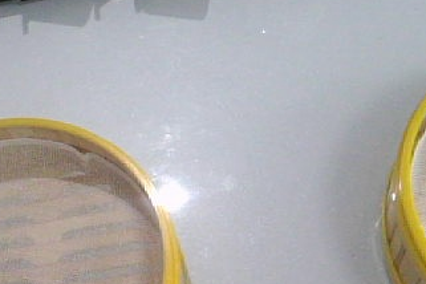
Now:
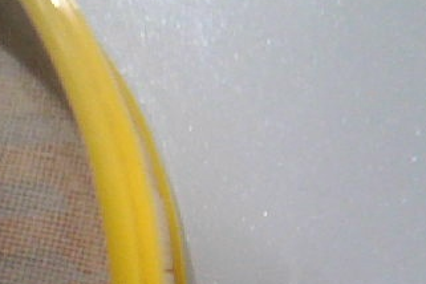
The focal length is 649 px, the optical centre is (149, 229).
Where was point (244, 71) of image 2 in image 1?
[209, 209]
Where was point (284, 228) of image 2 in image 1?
[227, 263]
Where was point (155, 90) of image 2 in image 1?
[176, 217]
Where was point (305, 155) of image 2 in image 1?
[234, 237]
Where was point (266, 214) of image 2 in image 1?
[220, 258]
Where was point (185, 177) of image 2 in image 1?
[189, 247]
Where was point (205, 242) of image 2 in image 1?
[197, 270]
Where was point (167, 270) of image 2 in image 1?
[183, 276]
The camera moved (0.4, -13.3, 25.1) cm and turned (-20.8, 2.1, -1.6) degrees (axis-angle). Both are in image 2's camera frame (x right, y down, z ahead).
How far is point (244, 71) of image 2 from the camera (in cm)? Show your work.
In image 1: (209, 209)
Lens distortion: small
Without the rotation = (209, 209) rotated by (20.8, -2.1, 1.6) degrees = (193, -39)
Shift in y = -39 - 71 = -110 px
Pixels from centre = -39 - 229 = -268 px
Depth = (focal length * move down - pixels from centre * move ahead) / shift = (649 * (-13.3) - (-268) * 25.1) / (-110) = (-8631.7 - (-6726.8)) / (-110) = -1904.9 / (-110) = 17.3 cm
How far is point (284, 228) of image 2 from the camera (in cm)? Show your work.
In image 1: (227, 263)
Lens distortion: small
Without the rotation = (227, 263) rotated by (20.8, -2.1, 1.6) degrees = (208, 23)
Shift in y = 23 - 228 = -205 px
Pixels from centre = 23 - 229 = -206 px
Depth = (focal length * move down - pixels from centre * move ahead) / shift = (649 * (-13.3) - (-206) * 25.1) / (-205) = (-8631.7 - (-5170.6)) / (-205) = -3461.1 / (-205) = 16.9 cm
